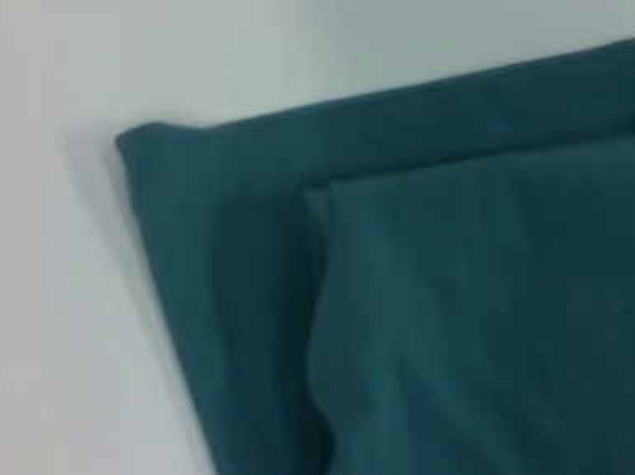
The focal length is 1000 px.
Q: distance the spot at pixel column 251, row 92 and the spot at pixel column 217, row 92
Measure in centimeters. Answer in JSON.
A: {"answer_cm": 0.9}
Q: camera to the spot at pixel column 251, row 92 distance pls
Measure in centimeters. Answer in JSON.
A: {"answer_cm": 26.7}
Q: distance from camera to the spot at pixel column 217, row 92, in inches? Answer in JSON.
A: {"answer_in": 10.4}
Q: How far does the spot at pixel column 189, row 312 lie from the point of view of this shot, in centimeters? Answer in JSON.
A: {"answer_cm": 23.5}
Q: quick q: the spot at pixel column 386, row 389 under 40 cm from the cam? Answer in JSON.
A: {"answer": true}
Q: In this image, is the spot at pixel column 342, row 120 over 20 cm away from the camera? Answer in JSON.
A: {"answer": true}
